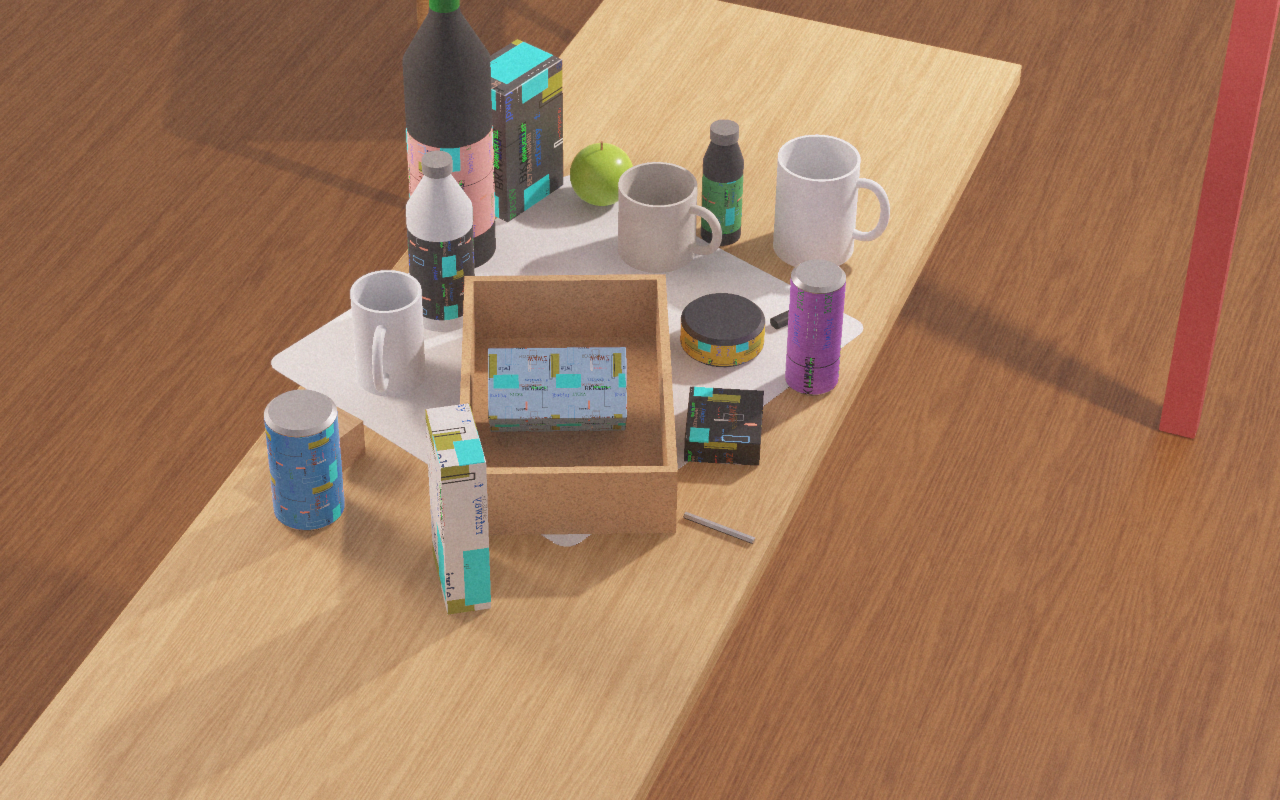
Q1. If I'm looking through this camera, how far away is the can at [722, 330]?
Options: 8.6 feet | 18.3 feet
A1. 8.6 feet

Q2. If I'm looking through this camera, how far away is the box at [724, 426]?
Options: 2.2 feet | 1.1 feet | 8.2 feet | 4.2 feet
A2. 8.2 feet

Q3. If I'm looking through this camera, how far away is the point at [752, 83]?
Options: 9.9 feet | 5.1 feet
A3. 9.9 feet

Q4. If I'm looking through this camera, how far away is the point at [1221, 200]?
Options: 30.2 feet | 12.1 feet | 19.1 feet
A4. 12.1 feet

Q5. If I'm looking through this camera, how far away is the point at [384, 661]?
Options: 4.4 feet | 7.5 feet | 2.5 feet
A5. 7.5 feet

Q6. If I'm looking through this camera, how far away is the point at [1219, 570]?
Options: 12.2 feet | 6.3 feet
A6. 12.2 feet

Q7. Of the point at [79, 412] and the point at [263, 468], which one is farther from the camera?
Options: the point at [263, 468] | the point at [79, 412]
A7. the point at [79, 412]

